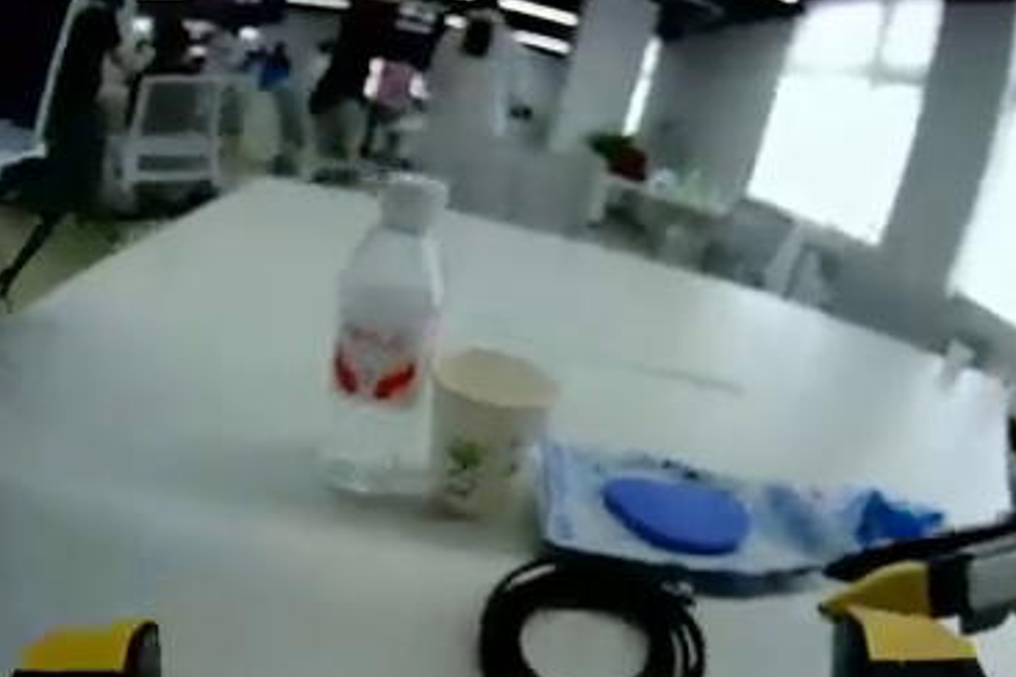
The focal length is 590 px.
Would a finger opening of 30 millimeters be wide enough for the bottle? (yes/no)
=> No.
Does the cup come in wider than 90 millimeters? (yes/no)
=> No.
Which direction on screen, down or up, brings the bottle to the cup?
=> Down.
